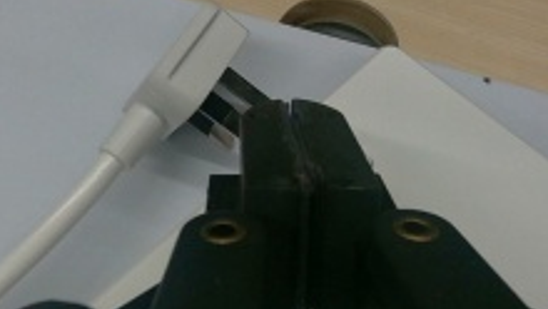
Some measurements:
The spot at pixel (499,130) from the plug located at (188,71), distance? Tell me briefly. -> Just about 8.4 centimeters.
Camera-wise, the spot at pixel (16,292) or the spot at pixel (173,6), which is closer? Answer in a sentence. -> It's the spot at pixel (16,292).
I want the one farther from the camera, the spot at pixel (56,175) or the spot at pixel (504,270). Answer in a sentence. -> The spot at pixel (56,175), it's more distant.
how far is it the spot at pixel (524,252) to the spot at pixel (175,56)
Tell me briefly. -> Roughly 9.8 centimeters in a straight line.
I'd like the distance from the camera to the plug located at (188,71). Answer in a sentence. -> That's 14.2 centimeters.
